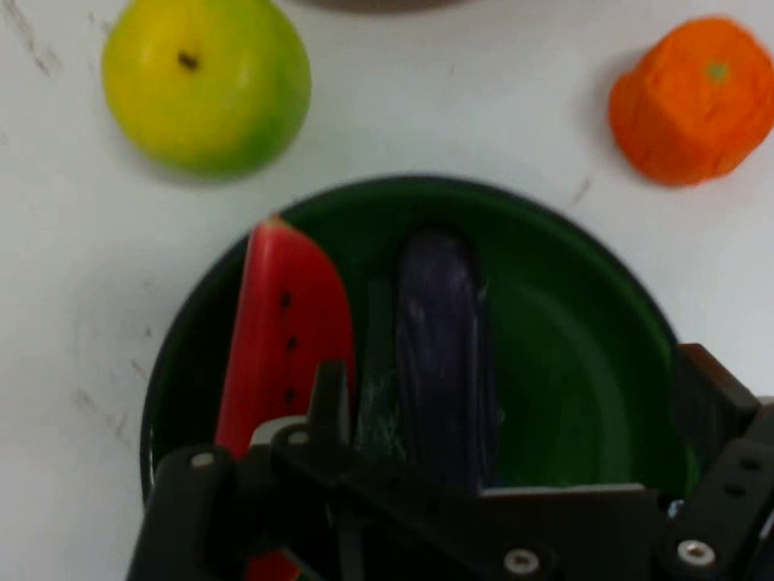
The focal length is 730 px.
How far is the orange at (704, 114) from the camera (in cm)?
27.2
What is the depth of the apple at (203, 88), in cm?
28.7
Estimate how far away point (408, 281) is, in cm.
28.8
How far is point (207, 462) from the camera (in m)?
0.13
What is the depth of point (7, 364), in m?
0.34
